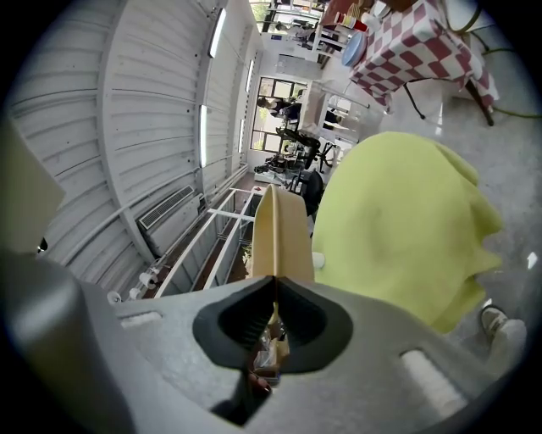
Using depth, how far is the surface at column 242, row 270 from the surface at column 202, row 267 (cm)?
about 66.6 cm
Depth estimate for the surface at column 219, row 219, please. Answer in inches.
about 93.5 in
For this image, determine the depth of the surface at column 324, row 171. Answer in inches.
about 100.0 in
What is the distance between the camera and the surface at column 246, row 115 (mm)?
about 4340 mm
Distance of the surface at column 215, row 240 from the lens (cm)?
about 235.9 cm
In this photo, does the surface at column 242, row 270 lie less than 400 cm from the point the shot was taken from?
yes
